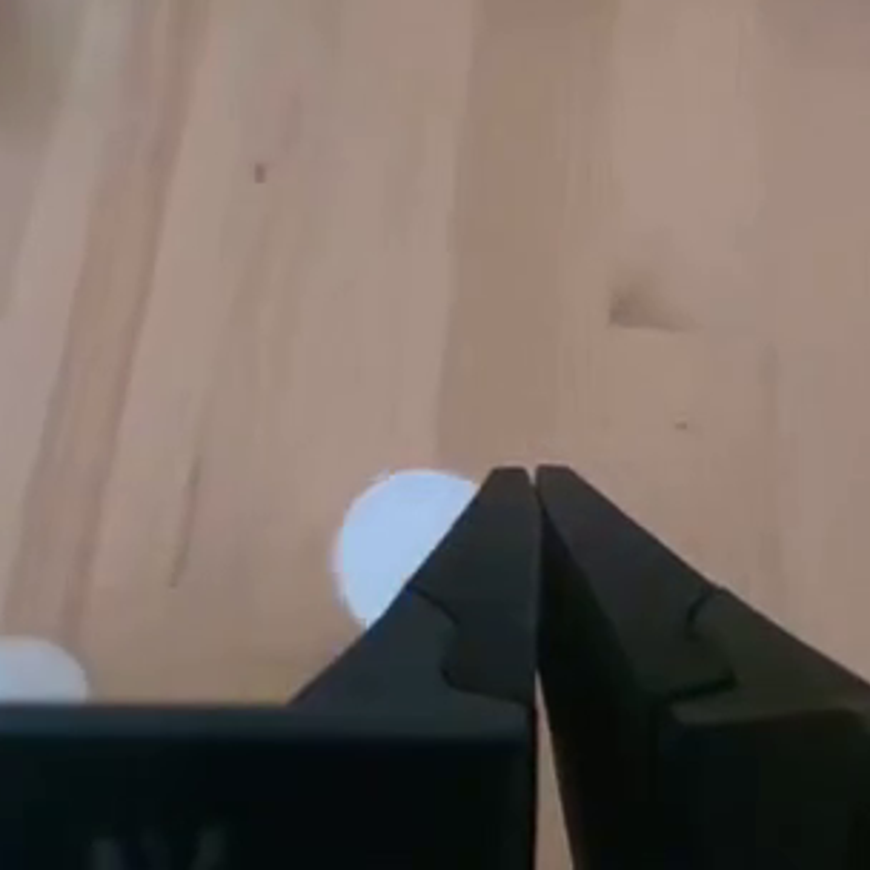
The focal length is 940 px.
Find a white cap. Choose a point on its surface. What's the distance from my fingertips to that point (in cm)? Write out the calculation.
Where the fingertips would meet: pixel (523, 511), depth ≈ 10.9 cm
White cap: pixel (413, 502), depth ≈ 18.9 cm
Ahead = object depth − fingertip depth = 18.9 − 10.9 = 8.0 cm
Right of the fingertips ≈ -1.4 cm
Down from the fingertips ≈ 1.2 cm
Distance = √(ahead² + right² + down²) = √(8.0² + (-1.4)² + 1.2²) = 8.2 cm
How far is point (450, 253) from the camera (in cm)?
28.3
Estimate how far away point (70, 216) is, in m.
0.302
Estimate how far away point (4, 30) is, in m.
0.330
